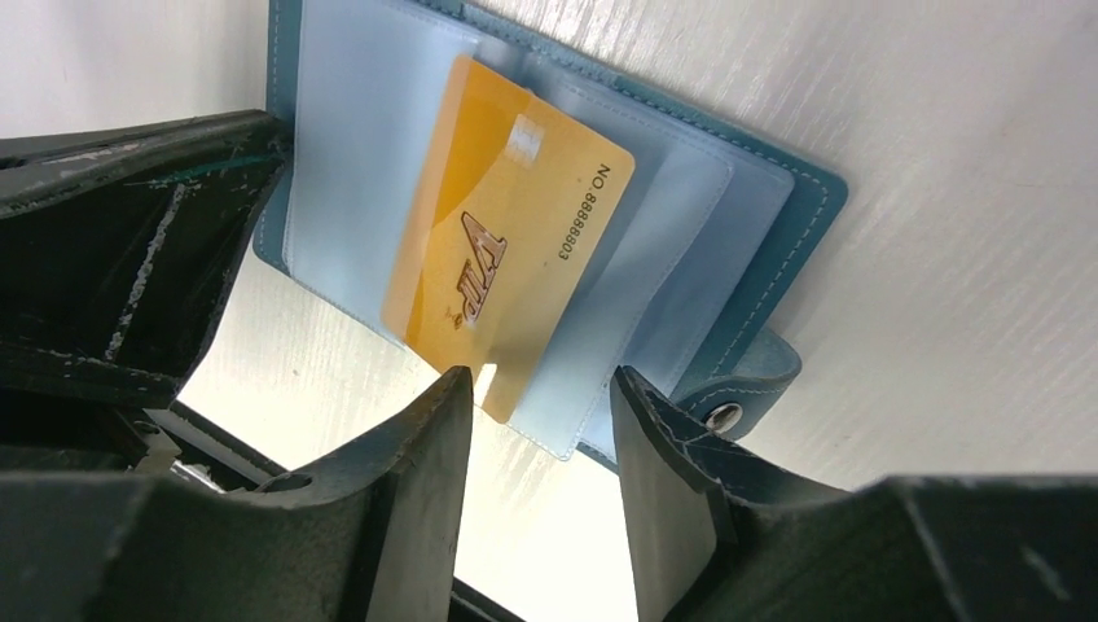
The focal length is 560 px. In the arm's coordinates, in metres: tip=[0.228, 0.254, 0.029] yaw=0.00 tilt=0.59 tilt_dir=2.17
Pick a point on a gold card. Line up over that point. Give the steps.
Gold card: at (505, 248)
Where the gripper would land: (549, 363)
Offset right in the picture ≈ -0.013 m
Offset up in the picture ≈ 0.032 m
Picture right, in the arm's axes = (cos(yaw), sin(yaw)) = (cos(0.00), sin(0.00)) = (1.000, 0.000)
Picture up, in the arm's axes = (-sin(yaw), cos(yaw)) = (0.000, 1.000)
Move = offset right · picture right + offset up · picture up = -0.013 · (1.000, 0.000) + 0.032 · (0.000, 1.000) = (-0.013, 0.032) m
Target = tip + move = (0.228, 0.254) + (-0.013, 0.032) = (0.215, 0.286) m
Distance to move = √((-0.013)² + 0.032²) = 0.035 m
Lined up before the move (within 0.02 m)? 0.035 ≥ 0.02, so no
